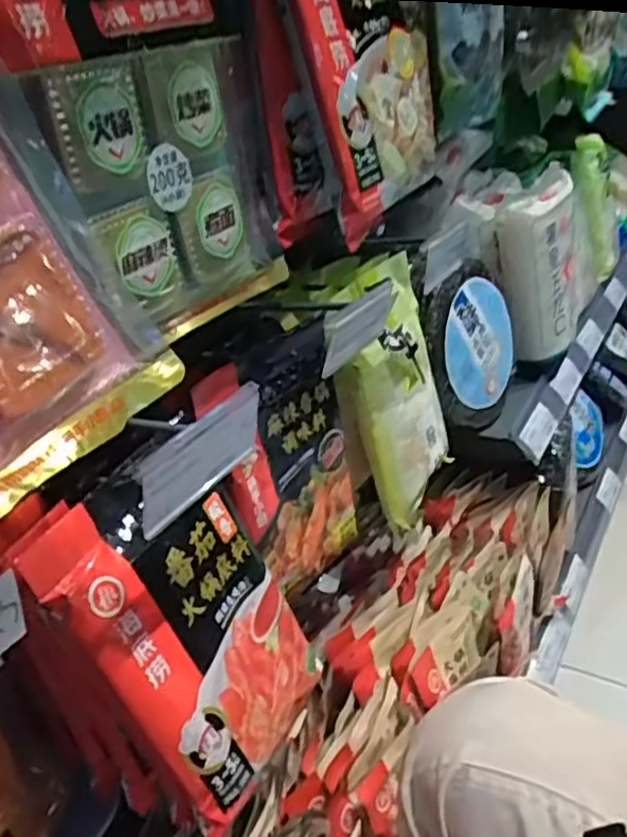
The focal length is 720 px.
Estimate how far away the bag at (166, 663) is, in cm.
46.3
